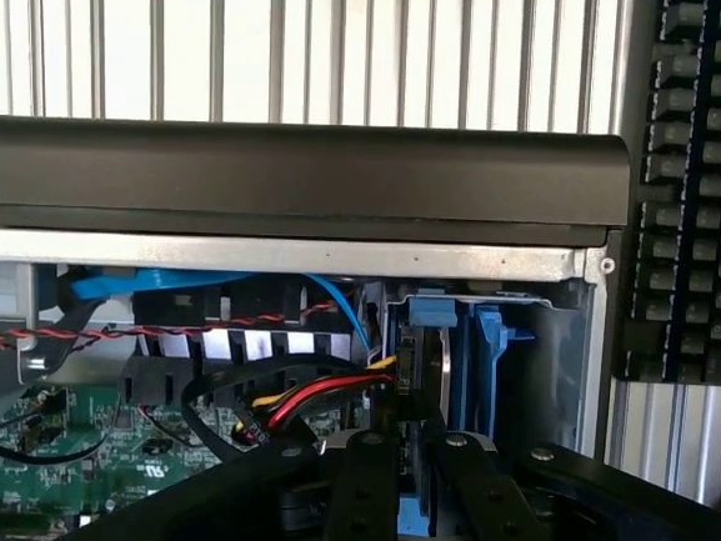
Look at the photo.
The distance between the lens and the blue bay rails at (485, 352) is 20.6 cm.
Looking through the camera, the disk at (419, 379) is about 18.1 cm away.
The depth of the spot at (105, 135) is 15.9 cm.
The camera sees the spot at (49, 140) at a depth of 15.9 cm.
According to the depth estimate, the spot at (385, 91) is 33.1 cm from the camera.
